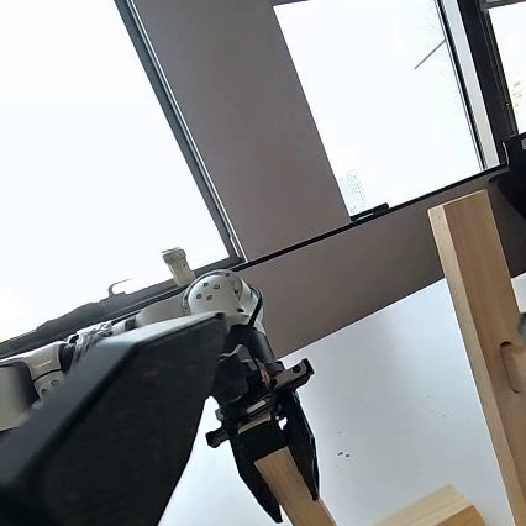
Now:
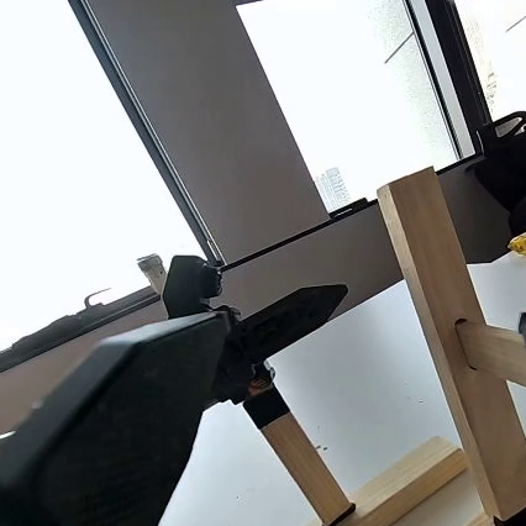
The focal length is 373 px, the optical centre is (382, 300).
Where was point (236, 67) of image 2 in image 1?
[270, 67]
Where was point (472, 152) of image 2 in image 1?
[496, 163]
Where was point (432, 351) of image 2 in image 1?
[475, 371]
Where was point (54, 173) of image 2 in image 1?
[88, 161]
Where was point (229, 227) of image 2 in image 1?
[252, 224]
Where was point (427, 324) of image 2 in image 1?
[473, 345]
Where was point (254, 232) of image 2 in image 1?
[277, 231]
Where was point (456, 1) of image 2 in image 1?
[490, 10]
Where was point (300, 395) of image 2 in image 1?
[320, 398]
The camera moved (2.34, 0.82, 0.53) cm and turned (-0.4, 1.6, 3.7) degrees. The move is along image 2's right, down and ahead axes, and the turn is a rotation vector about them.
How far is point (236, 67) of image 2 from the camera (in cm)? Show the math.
Match in image 1: (270, 67)
Lens distortion: small
With the camera's turn undone = (270, 67) rotated by (0.4, -1.6, -3.7) degrees = (243, 69)
Parallax in x = 243 - 236 = 7 px, too small to triangulate
Depth ~ 138.6 cm
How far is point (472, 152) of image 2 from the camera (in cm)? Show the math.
Match in image 1: (496, 163)
Lens distortion: small
With the camera's turn undone = (496, 163) rotated by (0.4, -1.6, -3.7) degrees = (476, 154)
Parallax in x = 476 - 472 = 4 px, too small to triangulate
Depth ~ 195.1 cm
